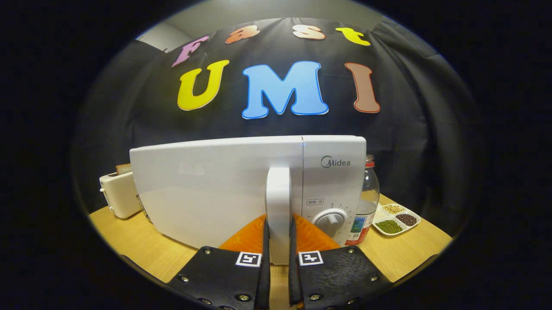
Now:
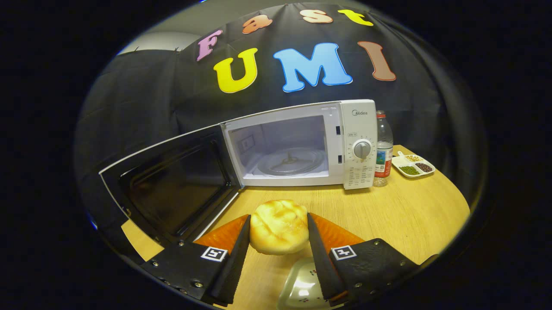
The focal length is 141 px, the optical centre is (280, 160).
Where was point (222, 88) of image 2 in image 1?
[179, 102]
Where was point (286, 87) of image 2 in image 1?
[247, 112]
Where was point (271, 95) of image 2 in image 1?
[227, 120]
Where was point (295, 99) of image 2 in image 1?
[255, 128]
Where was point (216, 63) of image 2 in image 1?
[185, 72]
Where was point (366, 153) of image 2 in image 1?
[336, 229]
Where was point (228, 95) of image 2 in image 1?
[183, 112]
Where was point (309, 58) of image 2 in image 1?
[282, 78]
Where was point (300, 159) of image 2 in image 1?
hidden
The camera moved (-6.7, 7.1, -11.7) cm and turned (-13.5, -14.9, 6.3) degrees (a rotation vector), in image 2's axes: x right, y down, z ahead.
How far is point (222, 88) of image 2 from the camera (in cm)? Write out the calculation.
In image 1: (179, 102)
Lens distortion: too large to triangulate
Estimated depth ≈ 66.6 cm
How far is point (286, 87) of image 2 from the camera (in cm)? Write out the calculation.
In image 1: (247, 112)
Lens distortion: too large to triangulate
Estimated depth ≈ 58.9 cm
